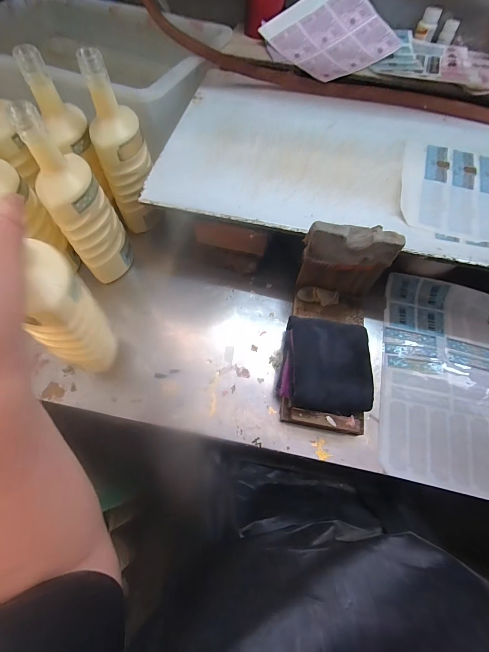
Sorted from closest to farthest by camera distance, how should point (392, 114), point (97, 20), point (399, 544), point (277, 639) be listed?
point (277, 639)
point (399, 544)
point (392, 114)
point (97, 20)

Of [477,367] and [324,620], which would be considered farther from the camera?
[477,367]

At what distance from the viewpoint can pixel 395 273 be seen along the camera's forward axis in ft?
1.689

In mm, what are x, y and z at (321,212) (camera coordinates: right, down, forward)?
(115, -169, 438)

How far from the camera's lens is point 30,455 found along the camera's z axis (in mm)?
221

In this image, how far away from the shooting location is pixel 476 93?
1.772ft

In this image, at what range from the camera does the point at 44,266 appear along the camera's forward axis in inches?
10.62

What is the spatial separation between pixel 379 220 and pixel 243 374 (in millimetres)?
302

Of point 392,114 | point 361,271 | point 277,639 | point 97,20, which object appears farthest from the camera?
point 97,20

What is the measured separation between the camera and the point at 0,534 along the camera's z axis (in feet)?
0.707

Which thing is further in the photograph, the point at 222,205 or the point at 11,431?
the point at 222,205

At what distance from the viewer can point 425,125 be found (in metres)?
0.533

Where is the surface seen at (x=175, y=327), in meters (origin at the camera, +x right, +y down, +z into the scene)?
(-0.115, 0.002, 0.493)

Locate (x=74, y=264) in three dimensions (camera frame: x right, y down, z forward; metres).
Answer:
(-0.297, -0.107, 0.517)

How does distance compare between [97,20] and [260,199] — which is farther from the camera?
[97,20]

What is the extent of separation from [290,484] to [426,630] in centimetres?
21.2

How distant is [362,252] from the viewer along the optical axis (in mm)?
396

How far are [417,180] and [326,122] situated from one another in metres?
0.197

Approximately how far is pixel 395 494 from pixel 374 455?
54mm

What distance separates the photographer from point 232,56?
57.2cm

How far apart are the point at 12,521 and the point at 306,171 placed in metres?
0.555

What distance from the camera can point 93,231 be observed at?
433mm

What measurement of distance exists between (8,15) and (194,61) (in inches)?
19.12
